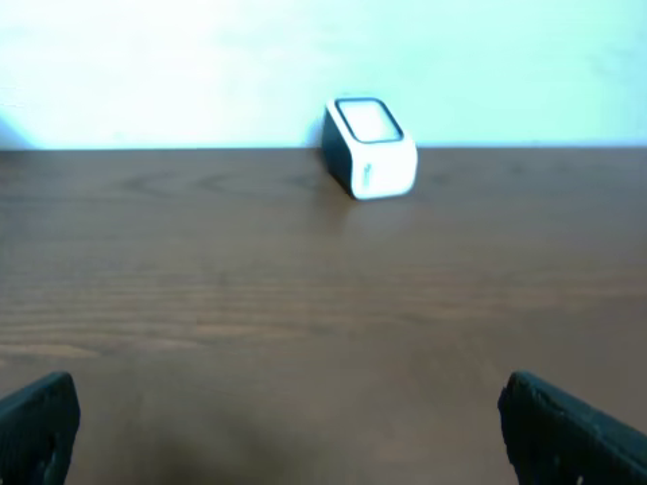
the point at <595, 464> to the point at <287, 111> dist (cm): 58.2
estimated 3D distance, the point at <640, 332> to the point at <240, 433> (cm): 36.5
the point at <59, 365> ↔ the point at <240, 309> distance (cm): 13.9
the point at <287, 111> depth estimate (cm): 60.1
